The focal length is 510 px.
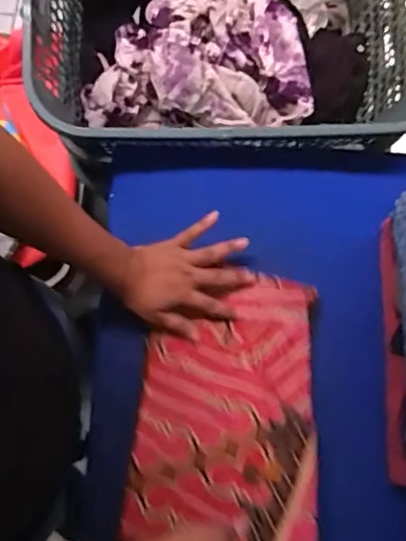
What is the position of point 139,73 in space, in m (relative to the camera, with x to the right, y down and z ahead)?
(-0.105, -0.308, 0.835)

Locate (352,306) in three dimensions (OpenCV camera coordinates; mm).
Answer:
(240, 63, 857)

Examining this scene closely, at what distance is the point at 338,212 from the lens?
85.9cm

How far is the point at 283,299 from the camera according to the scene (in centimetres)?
66.7

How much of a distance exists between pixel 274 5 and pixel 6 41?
0.550 metres

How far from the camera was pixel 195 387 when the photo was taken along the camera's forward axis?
0.624 meters

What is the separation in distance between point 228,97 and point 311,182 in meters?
0.186

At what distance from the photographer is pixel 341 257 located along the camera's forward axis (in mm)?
870

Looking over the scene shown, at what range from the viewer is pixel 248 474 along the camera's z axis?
1.891ft

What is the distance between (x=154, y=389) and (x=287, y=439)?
16.9cm

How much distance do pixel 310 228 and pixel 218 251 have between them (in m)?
0.280

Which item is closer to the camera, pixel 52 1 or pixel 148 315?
pixel 148 315

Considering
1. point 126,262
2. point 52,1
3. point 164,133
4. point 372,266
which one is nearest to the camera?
point 126,262

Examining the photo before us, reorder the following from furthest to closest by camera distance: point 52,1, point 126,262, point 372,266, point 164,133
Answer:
point 372,266
point 52,1
point 164,133
point 126,262

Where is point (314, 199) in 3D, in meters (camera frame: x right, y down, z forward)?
(0.176, -0.109, 0.863)

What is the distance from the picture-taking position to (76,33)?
872 millimetres

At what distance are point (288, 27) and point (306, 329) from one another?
496mm

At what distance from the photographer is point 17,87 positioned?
106.5cm

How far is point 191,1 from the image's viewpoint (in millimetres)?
880

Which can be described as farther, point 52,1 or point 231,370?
point 52,1

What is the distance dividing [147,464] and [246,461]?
0.376 feet

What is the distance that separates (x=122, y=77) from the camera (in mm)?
836

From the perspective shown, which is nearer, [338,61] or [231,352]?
[231,352]
